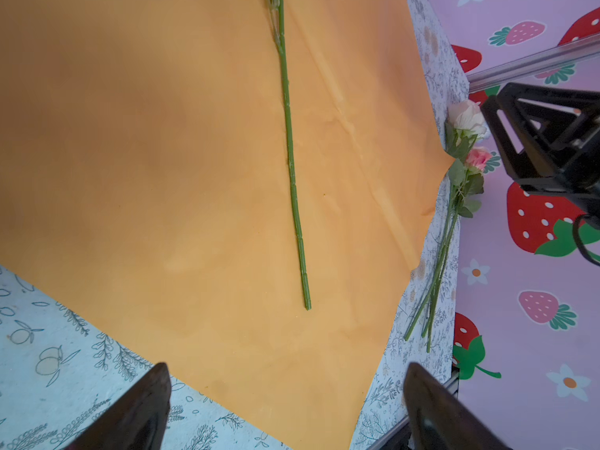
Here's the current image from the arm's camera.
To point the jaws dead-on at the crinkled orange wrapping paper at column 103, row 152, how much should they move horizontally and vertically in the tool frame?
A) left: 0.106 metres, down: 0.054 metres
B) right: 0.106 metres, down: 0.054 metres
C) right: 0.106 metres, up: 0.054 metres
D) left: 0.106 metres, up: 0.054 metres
D
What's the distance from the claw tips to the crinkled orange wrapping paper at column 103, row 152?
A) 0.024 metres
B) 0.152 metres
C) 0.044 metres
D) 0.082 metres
B
